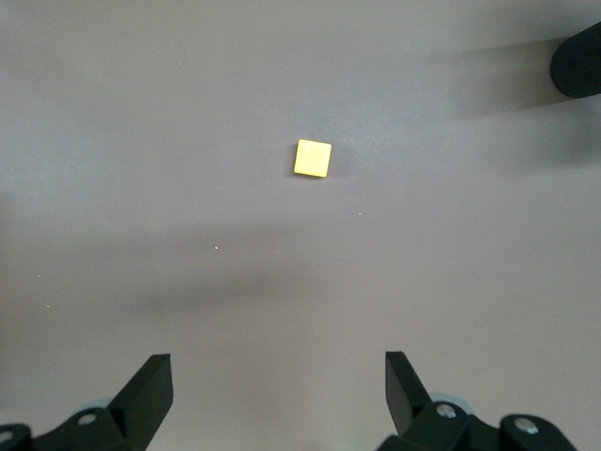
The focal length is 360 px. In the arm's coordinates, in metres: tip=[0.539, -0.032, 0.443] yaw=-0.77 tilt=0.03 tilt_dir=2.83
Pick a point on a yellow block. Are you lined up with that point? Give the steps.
Yellow block: at (312, 154)
Where the gripper would land: (300, 228)
Error right in the picture ~ 0.020 m
Error up in the picture ~ 0.117 m
Picture right, in the arm's axes = (cos(yaw), sin(yaw)) = (cos(-0.77), sin(-0.77)) = (0.718, -0.696)
Picture up, in the arm's axes = (-sin(yaw), cos(yaw)) = (0.696, 0.718)
Move = error right * picture right + error up * picture up = 0.020 * (0.718, -0.696) + 0.117 * (0.696, 0.718) = (0.096, 0.070) m
New position = tip + move = (0.539, -0.032) + (0.096, 0.070) = (0.635, 0.038) m
Length of the move = sqrt(0.096**2 + 0.070**2) = 0.119 m
Lined up (within 0.02 m)? 0.119 >= 0.02, so no
